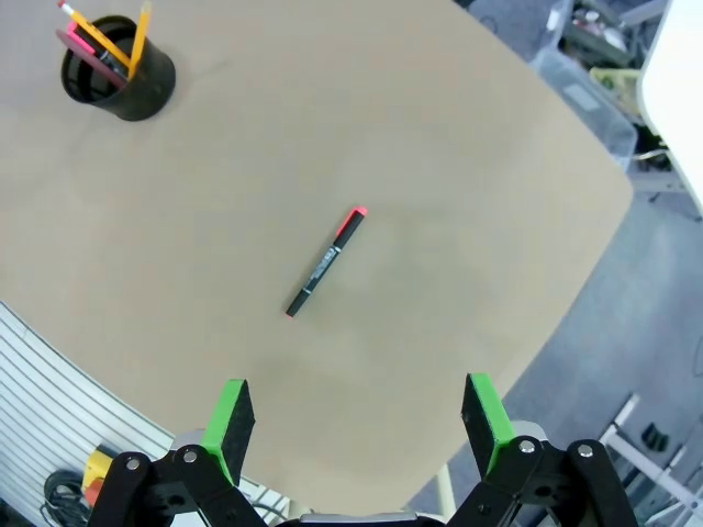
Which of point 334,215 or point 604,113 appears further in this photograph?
point 604,113

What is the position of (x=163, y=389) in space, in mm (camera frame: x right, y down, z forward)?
(-215, 132, 411)

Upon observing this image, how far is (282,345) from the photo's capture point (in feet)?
1.37

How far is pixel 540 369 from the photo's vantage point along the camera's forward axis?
1.53 m

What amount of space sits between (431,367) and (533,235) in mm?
193

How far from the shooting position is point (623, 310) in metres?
1.54

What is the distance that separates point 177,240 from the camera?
1.258 ft

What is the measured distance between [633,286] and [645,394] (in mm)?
676

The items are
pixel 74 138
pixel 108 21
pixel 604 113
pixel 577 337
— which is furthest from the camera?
pixel 577 337

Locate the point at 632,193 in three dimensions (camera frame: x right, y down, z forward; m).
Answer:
(0.378, -0.108, 0.436)

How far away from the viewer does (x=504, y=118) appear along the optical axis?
15.64 inches

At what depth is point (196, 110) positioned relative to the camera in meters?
0.36

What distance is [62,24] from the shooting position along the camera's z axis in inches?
12.32

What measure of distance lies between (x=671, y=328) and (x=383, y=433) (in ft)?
6.68

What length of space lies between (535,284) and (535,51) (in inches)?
51.98

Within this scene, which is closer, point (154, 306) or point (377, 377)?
point (154, 306)

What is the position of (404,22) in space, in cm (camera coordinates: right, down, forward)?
(5.8, -26.9, 36.6)

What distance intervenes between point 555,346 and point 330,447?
1395 mm

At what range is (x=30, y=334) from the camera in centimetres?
50.5

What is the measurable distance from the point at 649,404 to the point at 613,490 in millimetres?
2376

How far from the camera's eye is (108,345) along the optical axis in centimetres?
39.3

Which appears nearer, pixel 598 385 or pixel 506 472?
pixel 506 472

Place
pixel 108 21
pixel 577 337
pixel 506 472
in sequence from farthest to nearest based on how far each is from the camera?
pixel 577 337
pixel 108 21
pixel 506 472
